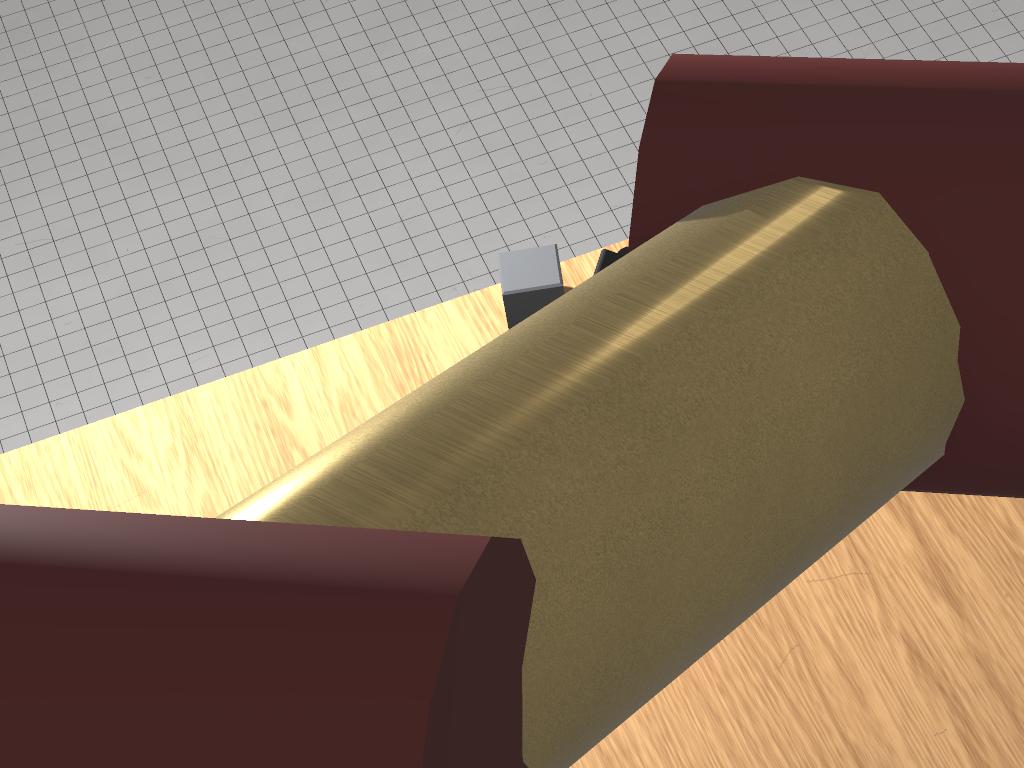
Prompt: What's the distance to the block at pixel (529, 281) from the camera position?
a: 2569 mm b: 1170 mm
Response: b

Prompt: How much farther into the scene does the surface at (509, 257) lie than the surface at (876, 170)?
a: 541 mm b: 1139 mm c: 257 mm
Response: a

Prompt: Between the block at pixel (529, 281) and the surface at (509, 257), what's the distance? (in millimeters) No need to be exact.
Response: 18 mm

Prompt: For this photo, is the surface at (829, 142) or the surface at (519, 254) closer to the camera?
a: the surface at (519, 254) b: the surface at (829, 142)
Response: b

Prompt: how far between the surface at (559, 573) and the surface at (876, 170)
a: 448 mm b: 764 mm c: 263 mm d: 154 mm
Response: d

Prompt: From the surface at (823, 336), how far is the surface at (1023, 156)?
a: 110 mm b: 72 mm
Response: b

Prompt: At what distance from the camera does the surface at (823, 336) appear?
a: 602 mm b: 1035 mm c: 1778 mm
Response: a

Prompt: Camera distance of the surface at (559, 573)?
a: 258 mm b: 535 mm
Response: b

